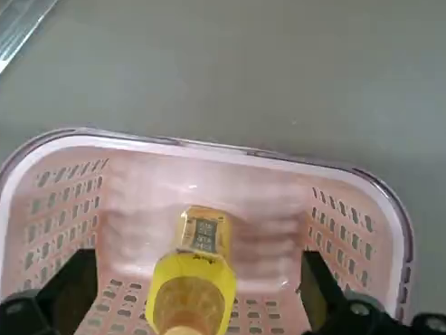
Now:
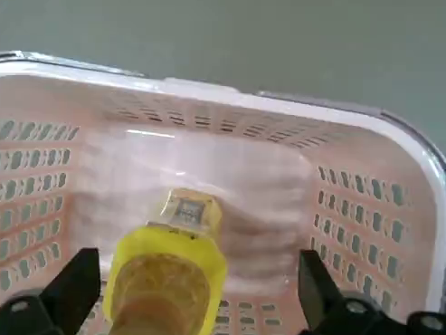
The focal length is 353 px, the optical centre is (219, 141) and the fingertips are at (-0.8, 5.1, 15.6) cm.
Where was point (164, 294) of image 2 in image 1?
[193, 308]
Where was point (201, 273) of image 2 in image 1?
[218, 290]
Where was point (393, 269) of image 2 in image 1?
[365, 281]
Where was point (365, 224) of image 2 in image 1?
[346, 242]
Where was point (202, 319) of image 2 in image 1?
[219, 322]
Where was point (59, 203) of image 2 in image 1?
[95, 220]
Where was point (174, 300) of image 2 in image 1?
[200, 312]
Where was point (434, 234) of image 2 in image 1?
[392, 258]
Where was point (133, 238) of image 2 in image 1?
[167, 263]
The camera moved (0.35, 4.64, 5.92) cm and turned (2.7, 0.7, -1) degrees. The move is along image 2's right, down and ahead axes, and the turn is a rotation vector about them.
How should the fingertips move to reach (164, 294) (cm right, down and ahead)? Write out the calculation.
Match in image 1: (193, 308)
Lens distortion: small
Corrected for the turn = (193, 308) rotated by (-2.7, -0.7, 1) degrees = (185, 328)
Shift in y = 328 − 294 = 34 px
Pixels from centre = 328 − 141 = 187 px
Depth = (focal length × move down − pixels from centre × move ahead) / shift = (353 × 4.64 − 187 × 5.92) / 34 = (1637.92 − 1107.04) / 34 = 530.88 / 34 = 15.6 cm
Right of the camera = (x − centre x) × depth / focal length = (164 − 219) × 15.6 / 353 = -2.4 cm
Down from the camera = (y − centre y) × depth / focal length = (294 − 141) × 15.6 / 353 = 6.8 cm
From the fingertips = (right, down, depth) − fingertips = (-2.4, 6.8, 15.6) − (-0.8, 5.1, 15.6) = (-1.6, 1.7, 0.0) cm
Between the fingers? maybe
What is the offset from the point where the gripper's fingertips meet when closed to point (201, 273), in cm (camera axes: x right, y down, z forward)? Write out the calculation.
Match in image 1: (218, 290)
Lens distortion: small
Corrected for the turn = (218, 290) rotated by (-2.7, -0.7, 1) degrees = (211, 310)
Shift in y = 310 − 273 = 37 px
Pixels from centre = 310 − 141 = 169 px
Depth = (focal length × move down − pixels from centre × move ahead) / shift = (353 × 4.64 − 169 × 5.92) / 37 = (1637.92 − 1000.48) / 37 = 637.44 / 37 = 17.2 cm
Right of the camera = (x − centre x) × depth / focal length = (201 − 219) × 17.2 / 353 = -0.9 cm
Down from the camera = (y − centre y) × depth / focal length = (273 − 141) × 17.2 / 353 = 6.4 cm
From the fingertips = (right, down, depth) − fingertips = (-0.9, 6.4, 17.2) − (-0.8, 5.1, 15.6) = (-0.1, 1.3, 1.6) cm
Between the fingers? maybe
